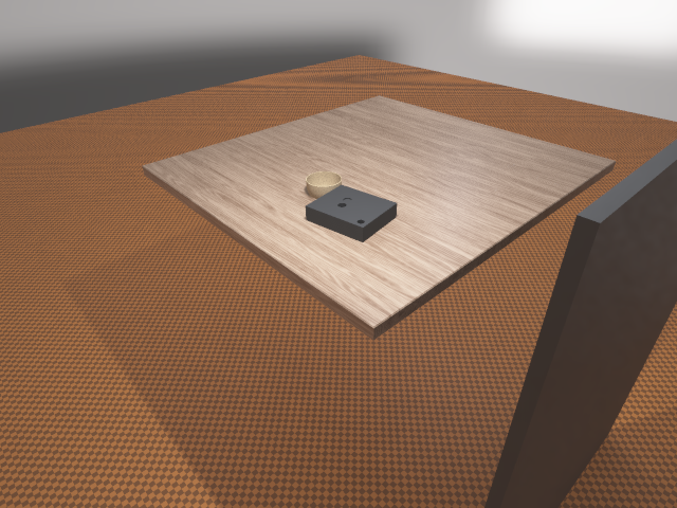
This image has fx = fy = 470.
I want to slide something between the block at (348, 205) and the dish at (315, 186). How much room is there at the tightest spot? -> ~0.9 centimetres.
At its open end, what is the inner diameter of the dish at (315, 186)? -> ~8.1 centimetres.
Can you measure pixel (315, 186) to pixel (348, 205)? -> ~12.0 centimetres.
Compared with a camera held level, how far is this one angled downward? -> ~34°.
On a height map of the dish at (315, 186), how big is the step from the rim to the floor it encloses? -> ~3.3 centimetres.
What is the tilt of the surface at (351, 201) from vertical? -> ~87°.
